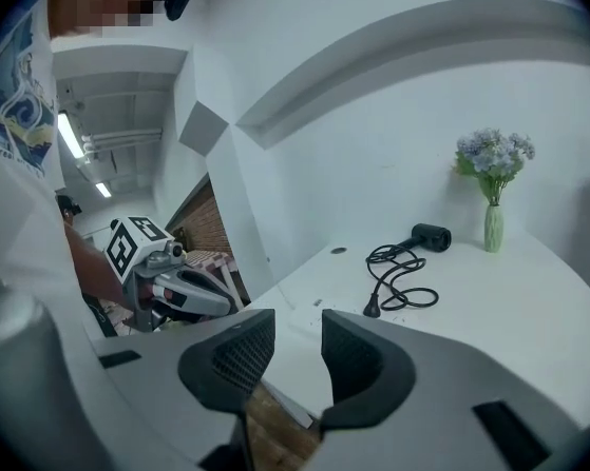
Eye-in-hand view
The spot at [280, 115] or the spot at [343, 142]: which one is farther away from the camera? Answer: The spot at [280, 115]
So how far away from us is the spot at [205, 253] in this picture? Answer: Approx. 1.61 m
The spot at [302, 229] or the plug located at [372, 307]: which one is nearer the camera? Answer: The plug located at [372, 307]
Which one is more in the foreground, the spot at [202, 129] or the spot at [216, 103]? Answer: The spot at [216, 103]
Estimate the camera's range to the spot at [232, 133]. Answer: Approx. 0.73 m
